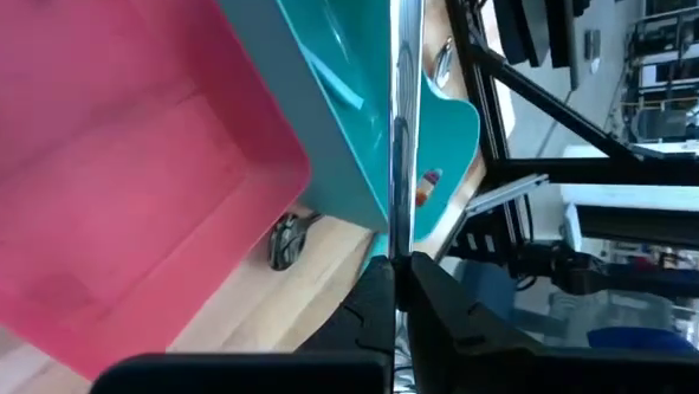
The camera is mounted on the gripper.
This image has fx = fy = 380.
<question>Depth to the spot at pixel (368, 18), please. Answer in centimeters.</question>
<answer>About 36.7 centimeters.</answer>
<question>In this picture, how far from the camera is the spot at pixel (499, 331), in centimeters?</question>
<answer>About 6.3 centimeters.</answer>
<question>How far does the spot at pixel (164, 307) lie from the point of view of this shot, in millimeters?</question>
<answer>About 267 millimeters.</answer>
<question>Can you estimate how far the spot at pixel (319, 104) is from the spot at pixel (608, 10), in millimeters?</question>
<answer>About 1350 millimeters.</answer>
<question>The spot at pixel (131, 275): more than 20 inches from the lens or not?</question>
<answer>No.</answer>
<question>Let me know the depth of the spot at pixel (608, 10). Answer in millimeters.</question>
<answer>About 1168 millimeters.</answer>
